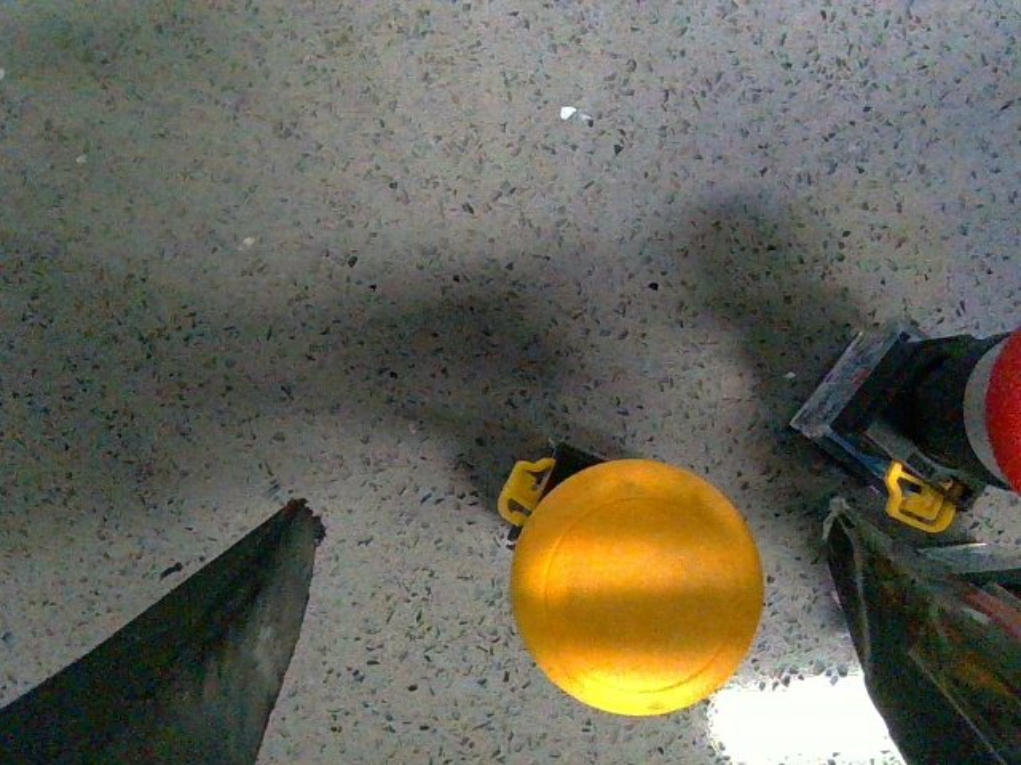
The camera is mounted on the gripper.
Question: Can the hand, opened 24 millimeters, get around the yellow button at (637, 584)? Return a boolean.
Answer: false

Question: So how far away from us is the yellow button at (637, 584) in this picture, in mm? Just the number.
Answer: 93

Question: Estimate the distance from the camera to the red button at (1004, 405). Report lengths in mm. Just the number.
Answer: 95

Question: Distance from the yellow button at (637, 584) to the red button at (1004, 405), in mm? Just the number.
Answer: 61

